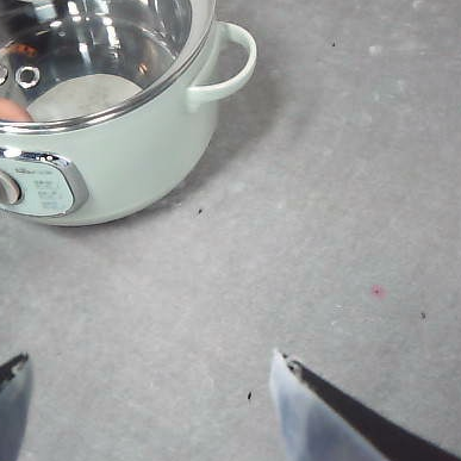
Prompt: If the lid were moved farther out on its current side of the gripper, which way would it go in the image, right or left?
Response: Left.

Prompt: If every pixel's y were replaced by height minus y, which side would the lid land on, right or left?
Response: Left.

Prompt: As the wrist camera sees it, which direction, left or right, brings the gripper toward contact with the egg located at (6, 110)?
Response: Left.

